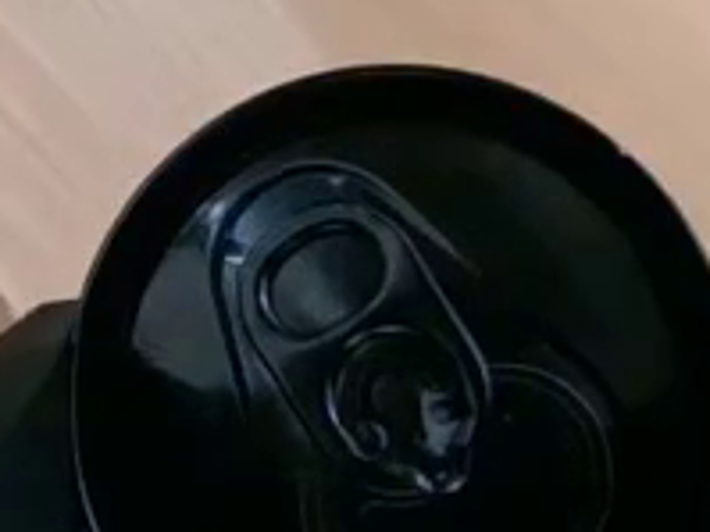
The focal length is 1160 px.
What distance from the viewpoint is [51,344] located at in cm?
9.3

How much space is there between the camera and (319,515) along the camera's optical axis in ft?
0.31

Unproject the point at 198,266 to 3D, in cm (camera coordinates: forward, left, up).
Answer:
(9.7, 1.3, 0.0)

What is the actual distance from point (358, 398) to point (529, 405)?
0.045 feet

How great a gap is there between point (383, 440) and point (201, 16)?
176 mm

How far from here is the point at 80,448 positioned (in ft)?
0.31

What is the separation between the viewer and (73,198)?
253 mm

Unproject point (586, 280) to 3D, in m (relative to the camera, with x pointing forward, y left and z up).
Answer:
(0.097, -0.019, -0.001)

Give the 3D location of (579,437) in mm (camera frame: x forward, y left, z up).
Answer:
(95, -18, -14)

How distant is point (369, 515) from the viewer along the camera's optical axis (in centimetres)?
9.5

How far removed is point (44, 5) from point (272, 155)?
0.577ft

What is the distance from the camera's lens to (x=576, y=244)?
97 millimetres

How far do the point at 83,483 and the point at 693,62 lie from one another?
0.19 meters

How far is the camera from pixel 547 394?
0.10 m

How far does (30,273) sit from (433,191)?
6.89 inches

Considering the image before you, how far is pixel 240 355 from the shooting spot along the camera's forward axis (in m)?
0.10

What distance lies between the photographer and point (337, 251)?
96 mm
